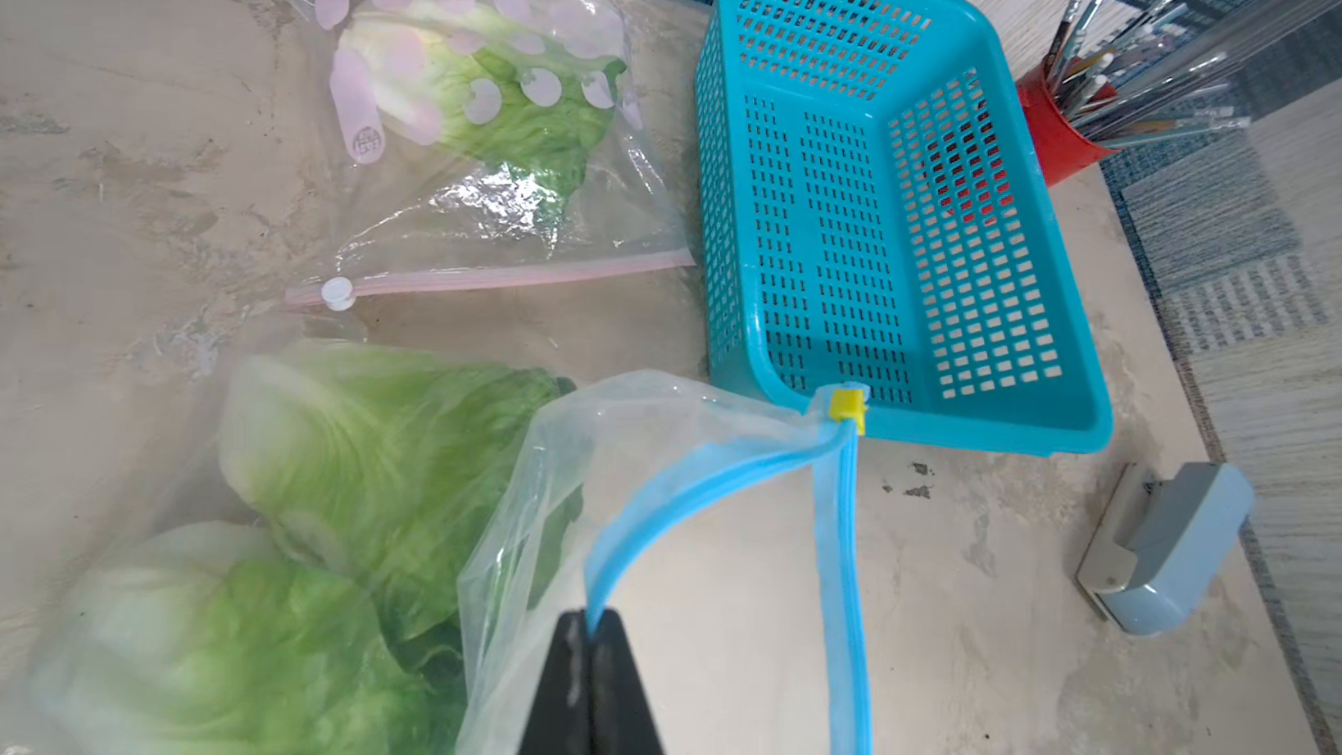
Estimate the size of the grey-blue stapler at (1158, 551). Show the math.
Real size: about 14.4 cm
Endpoints: (1123, 630), (1199, 461)
Size in the image = sqrt((1199 - 1123)^2 + (630 - 461)^2) = 185 px
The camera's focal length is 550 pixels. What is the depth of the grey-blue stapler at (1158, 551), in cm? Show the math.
Distance from the camera = focal length * real size / size in the image = 550 * 14.4 / 185 = 42.8 cm
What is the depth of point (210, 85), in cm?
35.0
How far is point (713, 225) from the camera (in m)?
0.399
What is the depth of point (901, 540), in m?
0.391
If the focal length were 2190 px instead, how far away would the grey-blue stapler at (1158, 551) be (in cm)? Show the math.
Distance from the camera = focal length * real size / size in the image = 2190 * 14.4 / 185 = 170.5 cm
